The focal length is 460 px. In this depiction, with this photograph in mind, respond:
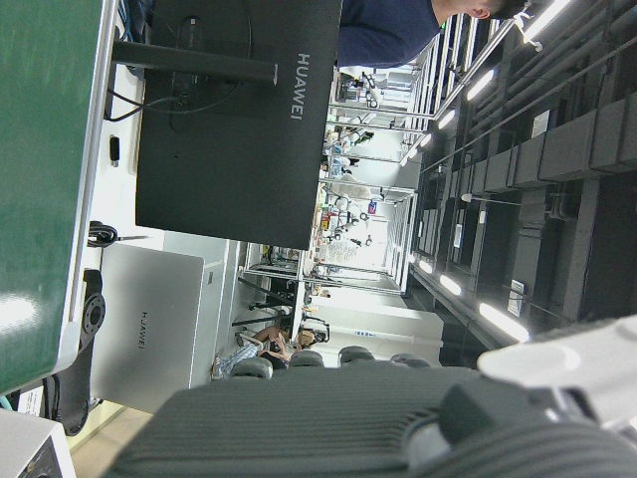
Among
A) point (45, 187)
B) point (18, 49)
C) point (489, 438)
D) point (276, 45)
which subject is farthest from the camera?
point (276, 45)

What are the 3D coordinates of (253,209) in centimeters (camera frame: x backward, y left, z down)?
(-74.6, 10.7, -5.3)

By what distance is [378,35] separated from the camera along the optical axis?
1061 millimetres

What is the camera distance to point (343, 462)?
0.079m

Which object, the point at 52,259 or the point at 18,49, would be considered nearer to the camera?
the point at 18,49

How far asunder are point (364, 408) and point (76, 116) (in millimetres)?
300

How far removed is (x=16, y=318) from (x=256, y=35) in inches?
22.56

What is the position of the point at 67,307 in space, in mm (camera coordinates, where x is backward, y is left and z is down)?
(-350, 192, 49)

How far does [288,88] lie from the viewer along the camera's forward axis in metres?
0.716

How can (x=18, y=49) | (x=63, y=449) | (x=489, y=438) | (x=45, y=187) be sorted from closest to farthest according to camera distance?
(x=489, y=438), (x=18, y=49), (x=45, y=187), (x=63, y=449)

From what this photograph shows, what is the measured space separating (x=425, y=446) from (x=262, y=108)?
0.696 m

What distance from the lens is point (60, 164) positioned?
0.987 feet

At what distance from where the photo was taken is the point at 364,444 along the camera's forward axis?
84 mm

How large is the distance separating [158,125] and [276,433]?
2.432 feet

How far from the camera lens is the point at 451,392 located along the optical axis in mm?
85

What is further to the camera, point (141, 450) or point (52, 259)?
point (52, 259)

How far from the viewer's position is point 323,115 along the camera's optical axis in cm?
71.9

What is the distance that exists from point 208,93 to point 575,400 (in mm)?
731

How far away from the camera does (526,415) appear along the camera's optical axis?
7.4cm

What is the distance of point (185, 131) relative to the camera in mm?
741

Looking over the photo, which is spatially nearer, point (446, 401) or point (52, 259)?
point (446, 401)

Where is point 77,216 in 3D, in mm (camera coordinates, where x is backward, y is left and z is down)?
(-335, 177, -19)

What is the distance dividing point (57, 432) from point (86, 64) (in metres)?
0.287
